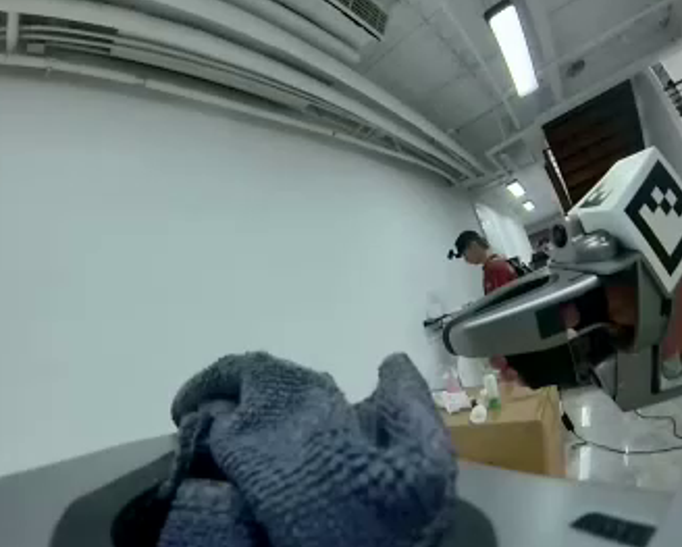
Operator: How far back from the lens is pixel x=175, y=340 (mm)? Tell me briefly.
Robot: Estimated at 955 mm.
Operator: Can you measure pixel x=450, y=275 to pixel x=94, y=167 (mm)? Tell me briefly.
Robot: Just about 2919 mm.
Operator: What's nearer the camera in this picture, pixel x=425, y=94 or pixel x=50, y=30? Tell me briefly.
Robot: Pixel x=50, y=30.
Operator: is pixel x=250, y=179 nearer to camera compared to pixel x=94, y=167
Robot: no
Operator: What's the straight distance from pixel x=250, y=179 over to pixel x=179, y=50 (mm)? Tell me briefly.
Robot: Approximately 702 mm.
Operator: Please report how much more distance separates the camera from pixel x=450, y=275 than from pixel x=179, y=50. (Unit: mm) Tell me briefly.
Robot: 1926 mm behind.
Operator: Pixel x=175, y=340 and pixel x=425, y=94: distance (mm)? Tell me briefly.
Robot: Around 2840 mm, point to point.
